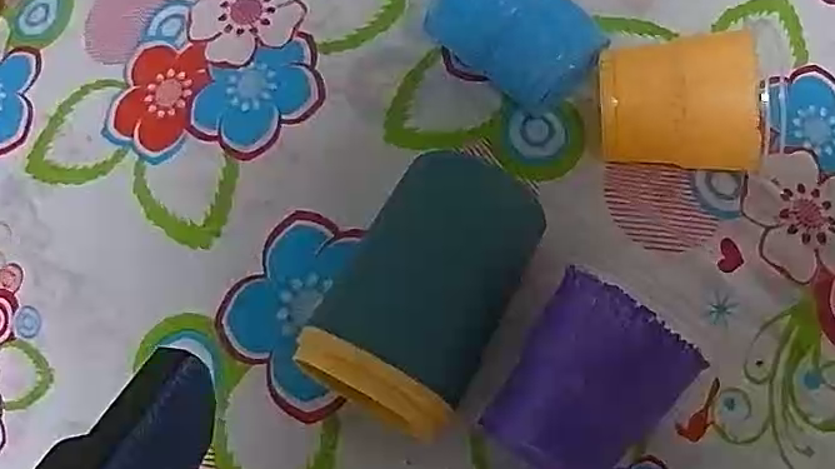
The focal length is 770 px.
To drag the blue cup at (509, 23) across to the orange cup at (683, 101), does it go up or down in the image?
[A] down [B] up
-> [A]
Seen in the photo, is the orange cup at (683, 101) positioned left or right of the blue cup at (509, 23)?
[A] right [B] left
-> [A]
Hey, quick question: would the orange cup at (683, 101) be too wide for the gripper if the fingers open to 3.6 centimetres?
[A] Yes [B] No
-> [A]
